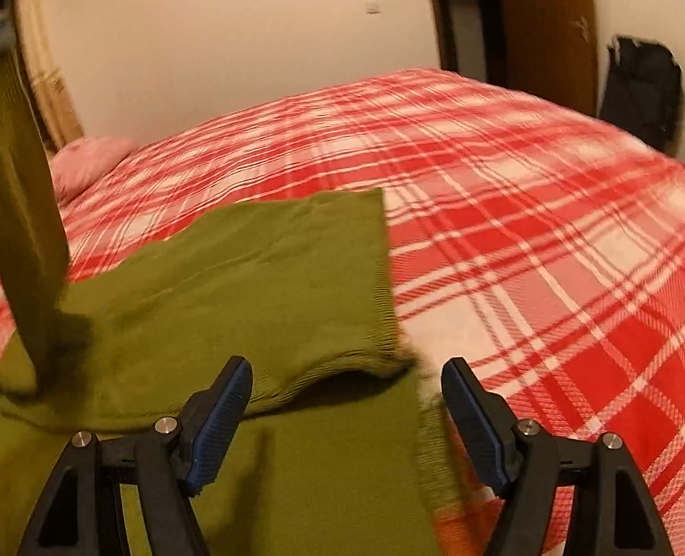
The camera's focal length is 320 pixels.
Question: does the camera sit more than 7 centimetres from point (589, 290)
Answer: Yes

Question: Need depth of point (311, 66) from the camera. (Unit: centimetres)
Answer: Close to 169.0 centimetres.

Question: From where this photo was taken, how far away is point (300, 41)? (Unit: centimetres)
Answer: 157.5 centimetres from the camera.

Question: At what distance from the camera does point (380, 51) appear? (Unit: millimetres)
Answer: The depth is 1730 millimetres.

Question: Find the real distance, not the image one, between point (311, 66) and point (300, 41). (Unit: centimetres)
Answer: Best guess: 19.5 centimetres.

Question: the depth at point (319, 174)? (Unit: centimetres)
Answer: Looks like 35.3 centimetres.

